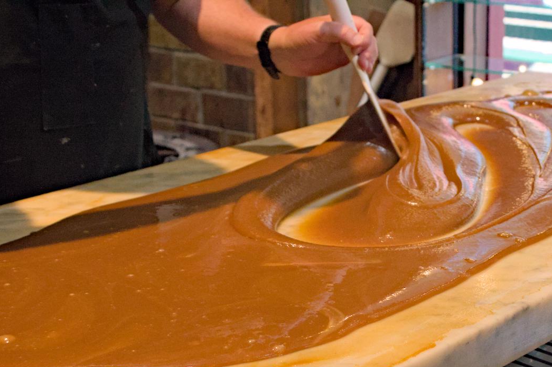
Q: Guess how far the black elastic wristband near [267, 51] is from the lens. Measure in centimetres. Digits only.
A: 153
